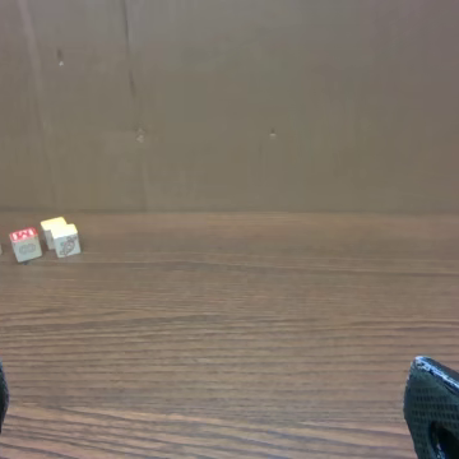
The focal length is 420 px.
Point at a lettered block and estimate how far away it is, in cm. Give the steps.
Location: (23, 237)
Endpoints: (22, 229), (30, 259)
Apparent size = √((30 − 22)² + (259 − 229)²) = 31 px
Real size ≈ 3.9 cm
Depth = focal length × real size ÷ apparent size = 420 × 3.9 ÷ 31 = 52.8 cm
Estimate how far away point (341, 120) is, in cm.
56.0
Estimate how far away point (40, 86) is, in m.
0.589
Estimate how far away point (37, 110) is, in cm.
60.6
